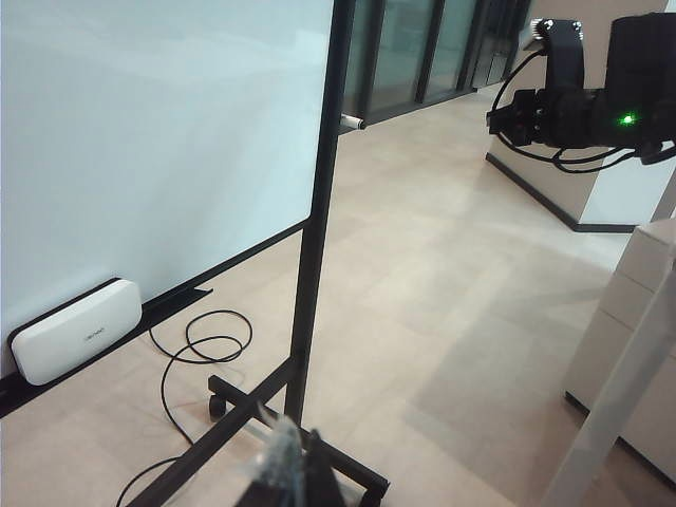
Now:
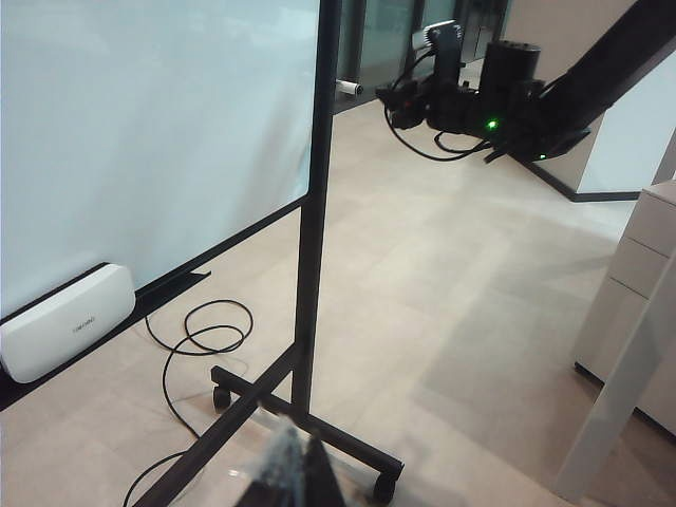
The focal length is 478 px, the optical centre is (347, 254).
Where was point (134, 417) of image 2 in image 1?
[131, 421]
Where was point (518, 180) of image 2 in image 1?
[521, 206]
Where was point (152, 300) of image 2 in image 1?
[158, 313]
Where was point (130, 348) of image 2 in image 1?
[132, 353]
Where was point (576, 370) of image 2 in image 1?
[566, 399]
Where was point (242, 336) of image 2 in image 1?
[240, 347]
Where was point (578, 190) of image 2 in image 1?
[580, 220]
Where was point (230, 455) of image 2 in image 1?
[222, 464]
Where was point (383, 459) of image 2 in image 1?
[370, 476]
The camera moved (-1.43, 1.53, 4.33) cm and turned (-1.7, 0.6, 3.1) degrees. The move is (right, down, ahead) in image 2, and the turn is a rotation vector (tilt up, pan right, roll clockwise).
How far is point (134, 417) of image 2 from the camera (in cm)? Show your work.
Same point in image 1: (131, 421)
Lens distortion: small
Corrected for the turn = (131, 421) rotated by (1.7, -0.6, -3.1) degrees = (136, 417)
Shift in x = 136 - 134 = 2 px, too small to triangulate
Estimated depth ≈ 119.6 cm
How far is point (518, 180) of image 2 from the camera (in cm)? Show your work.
Same point in image 1: (521, 206)
Lens distortion: small
Corrected for the turn = (521, 206) rotated by (1.7, -0.6, -3.1) degrees = (513, 183)
Shift in x = 513 - 518 = -5 px, too small to triangulate
Estimated depth ≈ 278.4 cm
